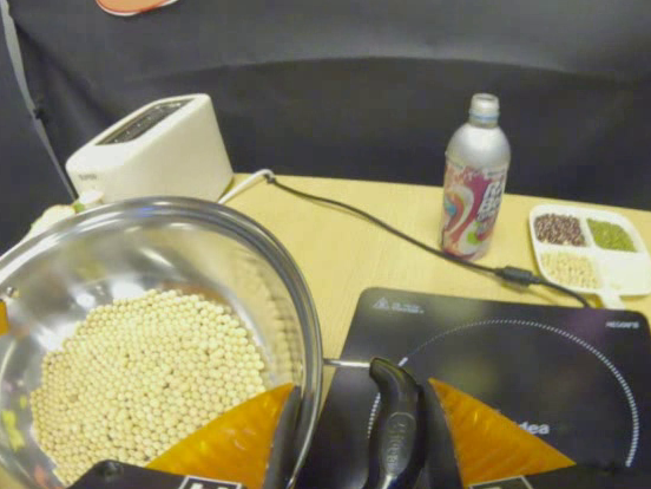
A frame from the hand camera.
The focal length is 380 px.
Is the bottle small enough across to fit a 0.16 meters opening?
Answer:
Yes.
Tell me the distance from the camera to the black induction cooktop. A rough figure will do.
Answer:
About 0.25 meters.
How far is the black induction cooktop at (551, 373) away from the pot at (127, 267)? A rough figure will do.
Answer:
About 0.33 meters.
